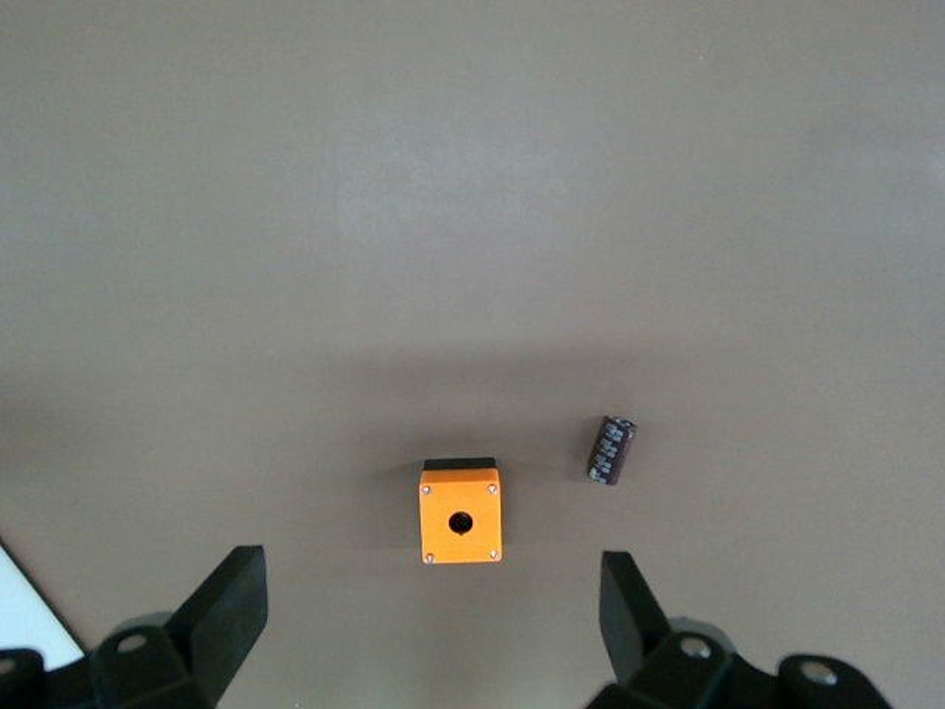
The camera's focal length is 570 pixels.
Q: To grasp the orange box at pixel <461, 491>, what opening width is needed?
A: In reality, the orange box at pixel <461, 491> is 0.071 metres wide.
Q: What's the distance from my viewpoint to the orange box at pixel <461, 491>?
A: The estimated depth of the orange box at pixel <461, 491> from the camera is 0.509 metres.
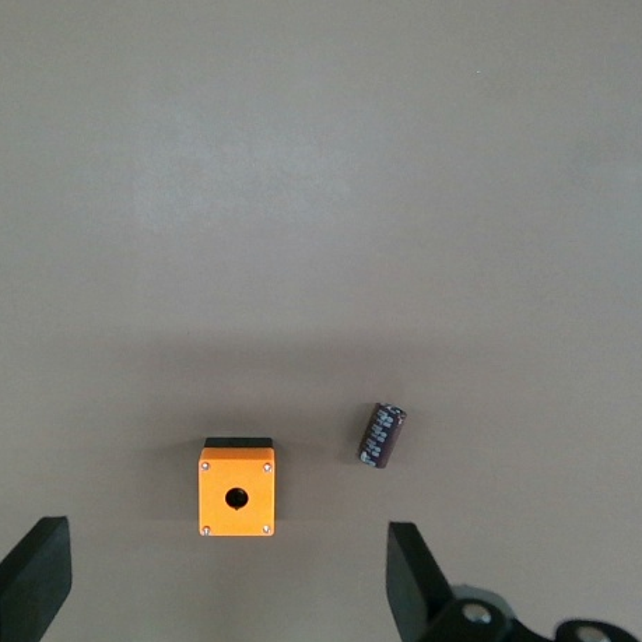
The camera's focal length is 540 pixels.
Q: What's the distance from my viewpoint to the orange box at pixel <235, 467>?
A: The estimated depth of the orange box at pixel <235, 467> from the camera is 0.512 metres.
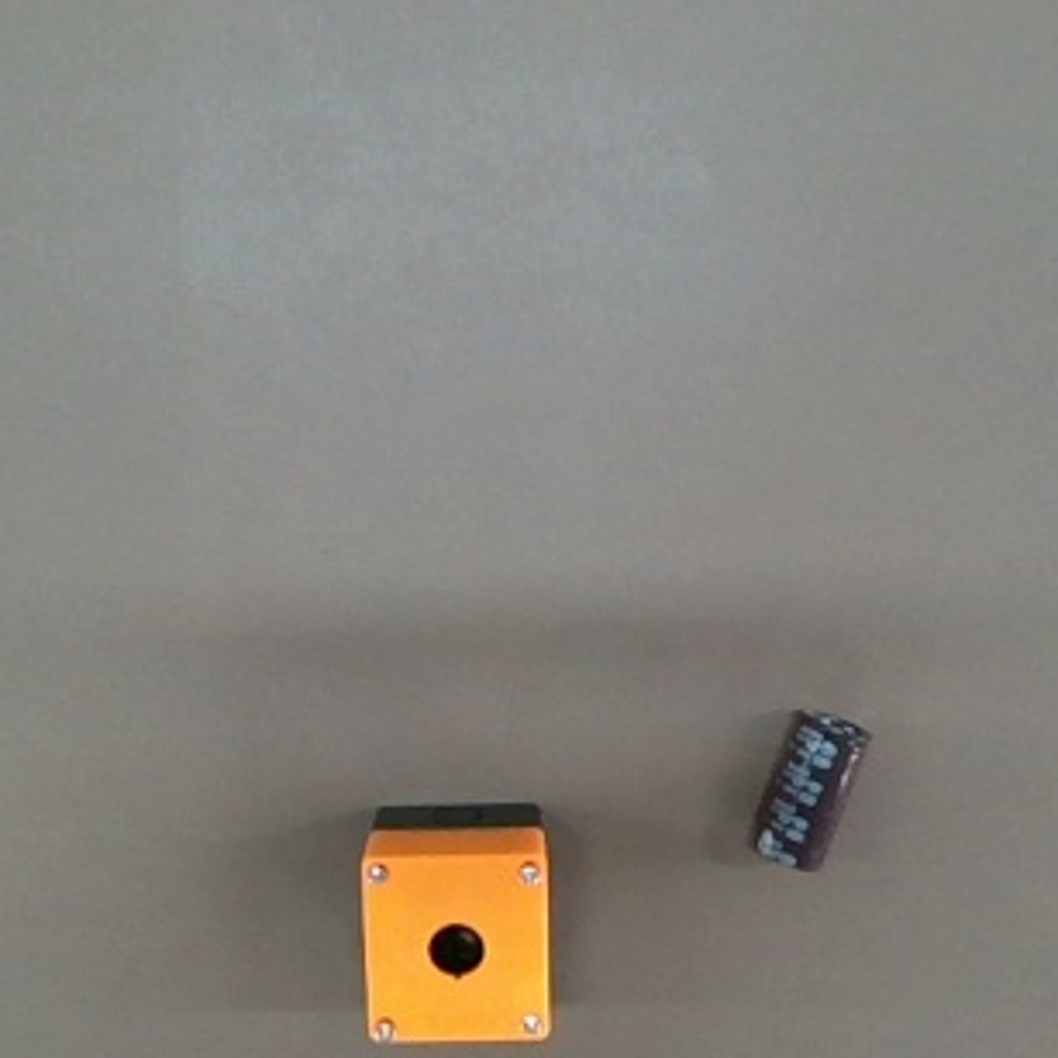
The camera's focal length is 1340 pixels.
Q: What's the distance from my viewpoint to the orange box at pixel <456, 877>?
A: The estimated depth of the orange box at pixel <456, 877> from the camera is 0.516 metres.
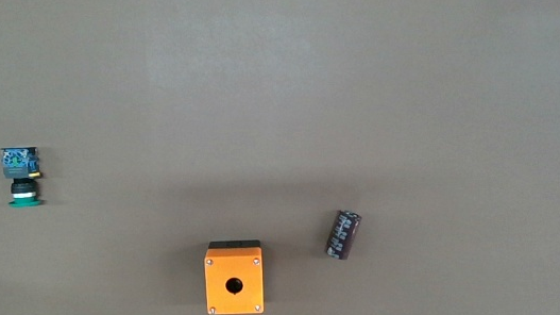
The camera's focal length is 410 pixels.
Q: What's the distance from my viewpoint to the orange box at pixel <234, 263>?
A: The estimated depth of the orange box at pixel <234, 263> from the camera is 0.515 metres.
